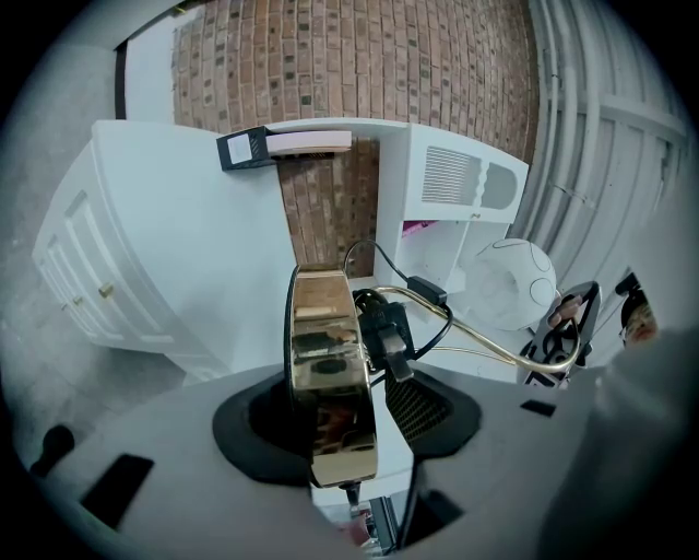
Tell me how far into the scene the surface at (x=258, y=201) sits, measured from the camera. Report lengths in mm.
510 mm
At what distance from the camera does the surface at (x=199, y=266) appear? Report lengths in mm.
294 mm
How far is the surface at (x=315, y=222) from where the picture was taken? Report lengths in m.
0.810 m
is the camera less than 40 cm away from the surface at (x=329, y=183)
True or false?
False
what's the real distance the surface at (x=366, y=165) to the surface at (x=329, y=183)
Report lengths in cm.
19.3 cm
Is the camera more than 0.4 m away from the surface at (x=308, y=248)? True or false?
True
